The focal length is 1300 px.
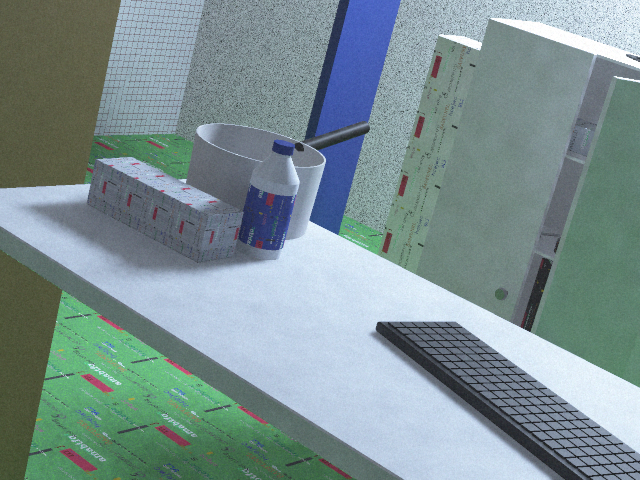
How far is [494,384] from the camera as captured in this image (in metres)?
1.54

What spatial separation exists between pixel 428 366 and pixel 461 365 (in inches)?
1.58

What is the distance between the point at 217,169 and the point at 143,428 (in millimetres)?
1276

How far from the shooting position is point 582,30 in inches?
173.32

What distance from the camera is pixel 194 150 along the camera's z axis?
75.66 inches

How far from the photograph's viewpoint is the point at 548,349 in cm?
175.2

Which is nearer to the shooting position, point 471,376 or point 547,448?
point 547,448

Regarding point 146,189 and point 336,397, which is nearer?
point 336,397

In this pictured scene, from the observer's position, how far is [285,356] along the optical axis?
4.933ft

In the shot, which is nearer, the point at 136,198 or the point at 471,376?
the point at 471,376

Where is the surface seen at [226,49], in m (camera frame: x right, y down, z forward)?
(-0.391, -0.797, 5.428)

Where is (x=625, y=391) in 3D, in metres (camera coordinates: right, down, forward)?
(0.394, 0.195, 1.673)

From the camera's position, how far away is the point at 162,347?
1493mm

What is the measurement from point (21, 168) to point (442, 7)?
2.74 m

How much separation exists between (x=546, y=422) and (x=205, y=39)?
423.4cm

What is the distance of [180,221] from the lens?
174.2cm

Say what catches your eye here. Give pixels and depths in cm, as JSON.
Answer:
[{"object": "box", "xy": [165, 208], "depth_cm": 175.6}, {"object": "bottle", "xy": [269, 204], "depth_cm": 178.5}]

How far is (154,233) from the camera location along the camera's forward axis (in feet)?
5.82
